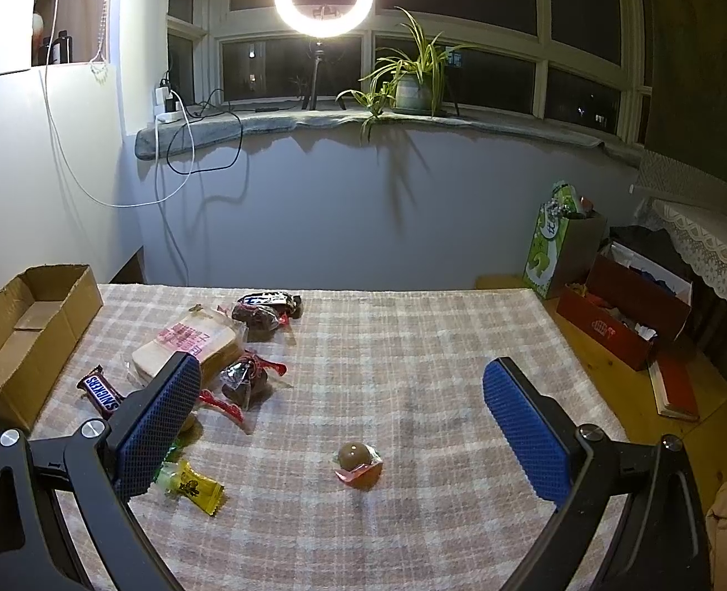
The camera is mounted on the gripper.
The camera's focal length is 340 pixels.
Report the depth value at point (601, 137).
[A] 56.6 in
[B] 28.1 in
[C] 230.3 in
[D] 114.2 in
A
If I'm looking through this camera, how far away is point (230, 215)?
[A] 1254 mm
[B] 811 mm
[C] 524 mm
B
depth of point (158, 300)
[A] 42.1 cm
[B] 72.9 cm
A
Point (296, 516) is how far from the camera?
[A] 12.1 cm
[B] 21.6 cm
B
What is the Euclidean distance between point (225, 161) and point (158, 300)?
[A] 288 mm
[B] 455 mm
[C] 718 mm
B
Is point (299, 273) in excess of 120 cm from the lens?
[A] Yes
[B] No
B
